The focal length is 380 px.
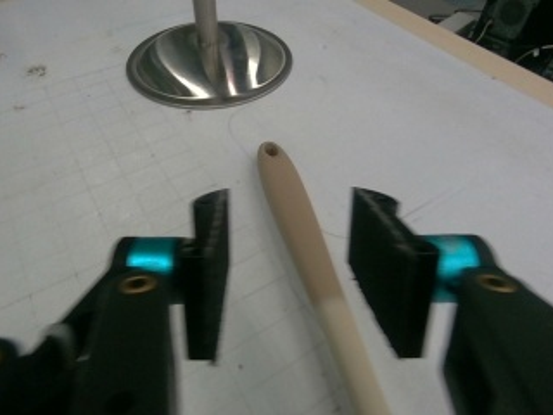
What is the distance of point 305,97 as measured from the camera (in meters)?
0.304

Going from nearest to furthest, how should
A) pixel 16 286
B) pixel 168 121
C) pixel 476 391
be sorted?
1. pixel 476 391
2. pixel 16 286
3. pixel 168 121

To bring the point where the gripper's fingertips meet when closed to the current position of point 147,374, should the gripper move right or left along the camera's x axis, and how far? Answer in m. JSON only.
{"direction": "left", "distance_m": 0.019}

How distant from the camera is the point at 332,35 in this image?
14.72 inches

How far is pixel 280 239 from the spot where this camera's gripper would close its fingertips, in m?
0.102

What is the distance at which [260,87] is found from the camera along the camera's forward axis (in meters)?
0.304

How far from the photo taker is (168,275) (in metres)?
0.075

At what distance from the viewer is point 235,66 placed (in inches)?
12.56

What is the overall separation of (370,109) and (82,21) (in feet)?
1.034

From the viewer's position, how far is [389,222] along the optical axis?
8.8cm

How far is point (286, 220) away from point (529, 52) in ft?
5.104

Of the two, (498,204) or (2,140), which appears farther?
(2,140)

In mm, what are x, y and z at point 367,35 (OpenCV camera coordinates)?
(89, -170, 375)

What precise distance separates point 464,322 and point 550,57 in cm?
164.9

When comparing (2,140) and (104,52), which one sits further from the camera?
(104,52)

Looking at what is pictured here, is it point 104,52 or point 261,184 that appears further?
point 104,52

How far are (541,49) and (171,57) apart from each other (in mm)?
1475

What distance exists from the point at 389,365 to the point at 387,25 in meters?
0.347

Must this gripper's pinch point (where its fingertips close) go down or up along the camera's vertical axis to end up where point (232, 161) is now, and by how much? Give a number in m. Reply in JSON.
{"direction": "up", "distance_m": 0.037}

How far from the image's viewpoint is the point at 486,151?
0.269 metres

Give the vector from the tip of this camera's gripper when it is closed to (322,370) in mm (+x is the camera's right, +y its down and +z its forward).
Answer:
(19, 66, 56)

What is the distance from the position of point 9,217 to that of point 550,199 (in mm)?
331

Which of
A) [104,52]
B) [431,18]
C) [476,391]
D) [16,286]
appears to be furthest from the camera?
[431,18]

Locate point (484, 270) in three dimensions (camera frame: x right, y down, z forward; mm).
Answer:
(40, 12, 74)

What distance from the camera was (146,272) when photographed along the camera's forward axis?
70mm

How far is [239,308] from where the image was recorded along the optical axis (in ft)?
0.608

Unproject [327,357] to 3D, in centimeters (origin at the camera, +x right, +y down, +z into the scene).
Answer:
(2.3, 6.8, 17.3)
